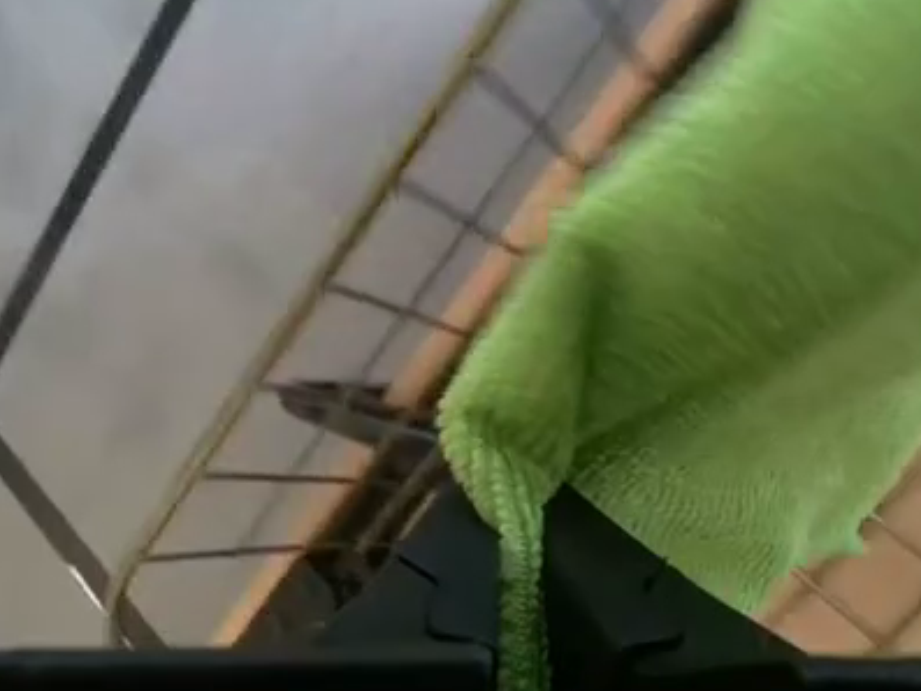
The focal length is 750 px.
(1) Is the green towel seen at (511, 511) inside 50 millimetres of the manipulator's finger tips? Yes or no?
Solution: yes
